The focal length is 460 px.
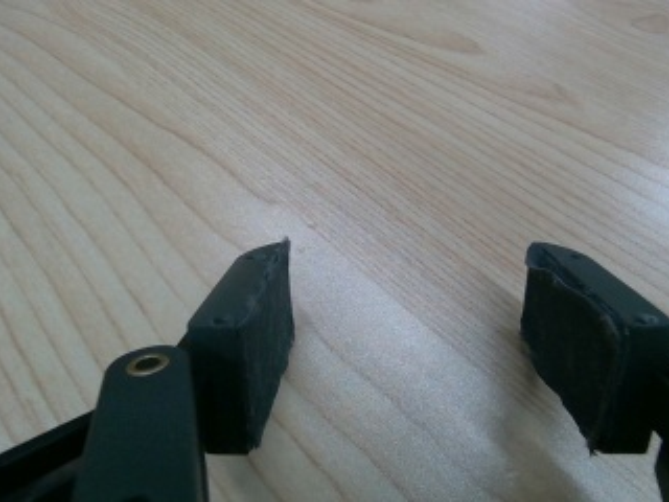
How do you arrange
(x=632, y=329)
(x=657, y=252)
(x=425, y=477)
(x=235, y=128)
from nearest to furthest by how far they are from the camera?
(x=632, y=329) < (x=425, y=477) < (x=657, y=252) < (x=235, y=128)

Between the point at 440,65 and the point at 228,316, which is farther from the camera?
the point at 440,65

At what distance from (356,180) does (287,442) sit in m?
0.072

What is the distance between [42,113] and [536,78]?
0.164m

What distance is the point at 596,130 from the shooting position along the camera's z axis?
135 millimetres

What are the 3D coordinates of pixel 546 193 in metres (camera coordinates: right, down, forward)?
(0.060, -0.016, 0.124)

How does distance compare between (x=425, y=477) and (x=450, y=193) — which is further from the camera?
(x=450, y=193)

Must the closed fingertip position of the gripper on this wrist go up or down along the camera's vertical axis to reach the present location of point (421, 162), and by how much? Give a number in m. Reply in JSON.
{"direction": "up", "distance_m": 0.033}

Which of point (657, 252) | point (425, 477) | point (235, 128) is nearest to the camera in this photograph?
point (425, 477)

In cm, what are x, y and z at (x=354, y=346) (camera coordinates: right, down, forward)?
(0.5, 2.2, 10.7)

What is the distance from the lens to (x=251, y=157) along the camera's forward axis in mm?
139

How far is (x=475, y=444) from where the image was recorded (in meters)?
0.093

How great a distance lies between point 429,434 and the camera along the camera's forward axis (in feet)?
0.312

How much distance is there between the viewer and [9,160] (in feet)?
0.475

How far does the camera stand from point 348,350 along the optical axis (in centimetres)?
10.6

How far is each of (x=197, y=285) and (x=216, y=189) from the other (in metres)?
0.031

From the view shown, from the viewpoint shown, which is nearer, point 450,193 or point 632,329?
point 632,329

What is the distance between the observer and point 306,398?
0.332 ft

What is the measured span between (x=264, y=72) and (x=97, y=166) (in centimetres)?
6.2

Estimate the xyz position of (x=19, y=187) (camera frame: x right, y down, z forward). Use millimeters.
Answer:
(-91, -19, 139)

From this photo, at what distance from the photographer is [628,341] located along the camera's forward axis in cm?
6.0

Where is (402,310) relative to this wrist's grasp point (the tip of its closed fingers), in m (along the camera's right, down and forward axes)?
(-0.001, 0.008, -0.001)

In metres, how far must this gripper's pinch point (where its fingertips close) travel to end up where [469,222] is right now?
0.026

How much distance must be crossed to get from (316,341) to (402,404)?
2.4cm

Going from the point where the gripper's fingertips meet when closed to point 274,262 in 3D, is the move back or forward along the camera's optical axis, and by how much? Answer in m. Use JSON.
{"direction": "back", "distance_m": 0.026}

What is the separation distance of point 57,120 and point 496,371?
15.2 cm

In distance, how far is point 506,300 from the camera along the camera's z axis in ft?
0.358
